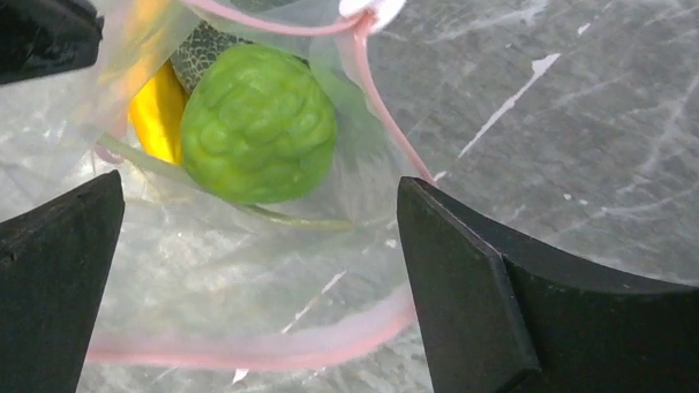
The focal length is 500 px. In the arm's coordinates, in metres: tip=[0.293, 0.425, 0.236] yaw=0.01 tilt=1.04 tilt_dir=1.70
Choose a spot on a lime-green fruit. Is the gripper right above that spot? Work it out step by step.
Lime-green fruit: at (258, 128)
Where the gripper would land: (333, 195)
Error right in the image ≈ -0.018 m
Error up in the image ≈ 0.028 m
Image right, in the arm's axes = (cos(yaw), sin(yaw)) = (cos(0.01), sin(0.01)) = (1.000, 0.010)
Image up, in the arm's axes = (-sin(yaw), cos(yaw)) = (-0.010, 1.000)
Move = error right × image right + error up × image up = -0.018 × (1.000, 0.010) + 0.028 × (-0.010, 1.000) = (-0.018, 0.028) m
Goal = tip + move = (0.293, 0.425) + (-0.018, 0.028) = (0.275, 0.453) m
Distance to move = √((-0.018)² + 0.028²) = 0.033 m
Lined up (within 0.02 m)? 0.033 ≥ 0.02, so no
